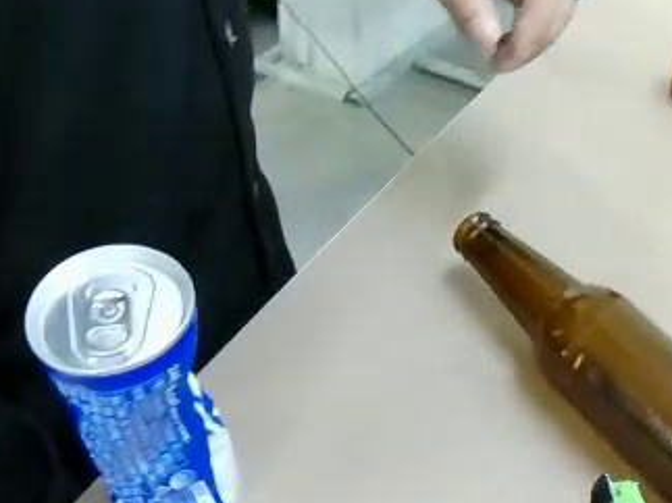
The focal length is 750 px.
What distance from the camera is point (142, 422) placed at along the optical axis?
0.723ft

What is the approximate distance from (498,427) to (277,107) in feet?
6.231

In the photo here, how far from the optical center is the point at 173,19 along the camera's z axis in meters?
0.342

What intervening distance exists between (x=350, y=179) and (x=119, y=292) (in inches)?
66.45

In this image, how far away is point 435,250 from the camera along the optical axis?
42.0 cm

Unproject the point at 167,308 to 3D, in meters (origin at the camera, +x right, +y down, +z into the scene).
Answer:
(-0.050, 0.016, 0.218)

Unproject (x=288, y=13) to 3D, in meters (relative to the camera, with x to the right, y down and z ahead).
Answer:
(-0.141, -0.703, 2.149)

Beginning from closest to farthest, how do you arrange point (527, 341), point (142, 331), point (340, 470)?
1. point (142, 331)
2. point (340, 470)
3. point (527, 341)

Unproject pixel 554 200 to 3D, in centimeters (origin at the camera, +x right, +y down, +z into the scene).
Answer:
(13.5, -3.3, 45.6)

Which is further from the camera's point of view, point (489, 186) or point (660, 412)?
point (489, 186)

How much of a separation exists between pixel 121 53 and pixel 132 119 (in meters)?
0.033

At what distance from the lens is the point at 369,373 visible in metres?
0.357

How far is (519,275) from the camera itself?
0.352m

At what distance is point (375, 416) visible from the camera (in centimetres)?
33.8

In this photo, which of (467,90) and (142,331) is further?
(467,90)

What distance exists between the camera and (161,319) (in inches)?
8.45

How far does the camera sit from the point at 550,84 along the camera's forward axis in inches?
22.03

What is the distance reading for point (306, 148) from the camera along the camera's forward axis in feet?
6.550

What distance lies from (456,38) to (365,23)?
19.96 inches

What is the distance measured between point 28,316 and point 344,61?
6.509 ft

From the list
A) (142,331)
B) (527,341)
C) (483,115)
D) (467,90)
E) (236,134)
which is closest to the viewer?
(142,331)

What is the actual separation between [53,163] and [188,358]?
144mm

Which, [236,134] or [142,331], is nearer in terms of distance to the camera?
[142,331]
